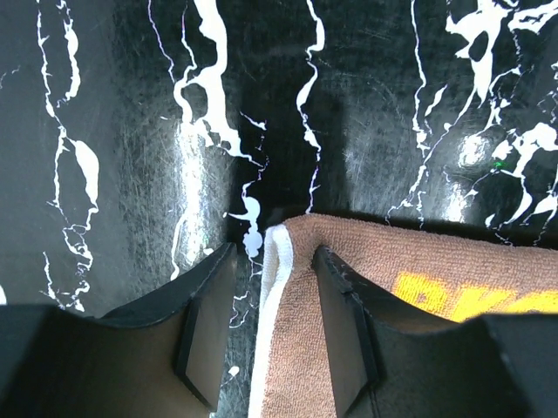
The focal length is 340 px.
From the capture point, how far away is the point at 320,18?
120 mm

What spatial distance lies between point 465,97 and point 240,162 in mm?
91

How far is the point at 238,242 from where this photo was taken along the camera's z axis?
0.497 ft

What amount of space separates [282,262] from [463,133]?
3.50 inches

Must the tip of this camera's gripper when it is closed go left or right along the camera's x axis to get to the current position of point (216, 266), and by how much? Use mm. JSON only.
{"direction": "left", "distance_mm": 19}

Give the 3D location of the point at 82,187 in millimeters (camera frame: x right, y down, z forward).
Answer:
(-84, -10, 143)

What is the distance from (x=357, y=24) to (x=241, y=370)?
16.9 centimetres

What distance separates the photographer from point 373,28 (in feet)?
0.396

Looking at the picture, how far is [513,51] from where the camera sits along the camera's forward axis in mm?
123

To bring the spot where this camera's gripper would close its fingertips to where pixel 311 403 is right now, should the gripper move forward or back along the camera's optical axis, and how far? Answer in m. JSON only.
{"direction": "forward", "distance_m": 0.025}

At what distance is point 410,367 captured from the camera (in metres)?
0.051

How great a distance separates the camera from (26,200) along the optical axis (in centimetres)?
14.5

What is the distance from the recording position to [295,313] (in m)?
0.154

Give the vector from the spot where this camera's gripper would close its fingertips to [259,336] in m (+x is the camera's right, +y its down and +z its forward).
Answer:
(-0.008, 0.038, 0.008)

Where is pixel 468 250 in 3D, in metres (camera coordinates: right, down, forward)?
(0.079, 0.016, 0.142)

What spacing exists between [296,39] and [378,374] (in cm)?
11.1

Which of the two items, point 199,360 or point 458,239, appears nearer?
point 199,360

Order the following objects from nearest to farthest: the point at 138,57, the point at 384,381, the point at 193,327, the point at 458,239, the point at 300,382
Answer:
the point at 384,381 < the point at 193,327 < the point at 138,57 < the point at 458,239 < the point at 300,382

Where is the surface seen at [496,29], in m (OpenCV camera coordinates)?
(0.078, -0.066, 0.121)

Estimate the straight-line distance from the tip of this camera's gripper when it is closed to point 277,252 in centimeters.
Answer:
0.9

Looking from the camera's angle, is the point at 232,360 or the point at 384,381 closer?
the point at 384,381

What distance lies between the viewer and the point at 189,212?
0.147 m

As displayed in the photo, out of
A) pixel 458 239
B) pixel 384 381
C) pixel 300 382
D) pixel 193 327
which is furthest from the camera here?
pixel 300 382

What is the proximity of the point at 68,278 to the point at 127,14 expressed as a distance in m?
0.118

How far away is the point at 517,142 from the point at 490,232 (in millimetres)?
40

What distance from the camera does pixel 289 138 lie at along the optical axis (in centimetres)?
13.5

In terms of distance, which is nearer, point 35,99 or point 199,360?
point 199,360
